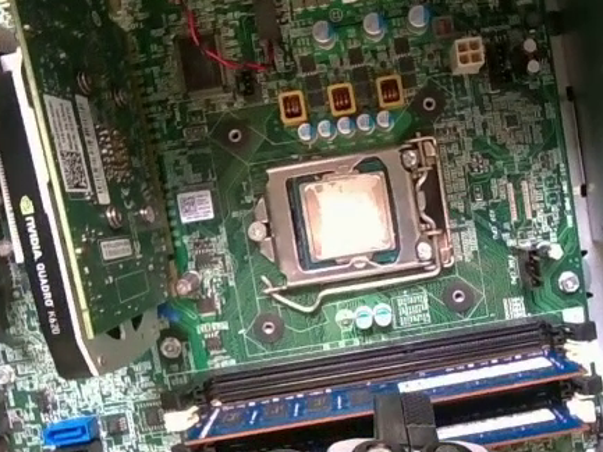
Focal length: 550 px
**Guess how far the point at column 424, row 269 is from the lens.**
8.1 in

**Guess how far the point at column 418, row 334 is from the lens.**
8.3 in

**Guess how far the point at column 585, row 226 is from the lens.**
8.4 in

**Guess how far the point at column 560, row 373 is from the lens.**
7.1 in

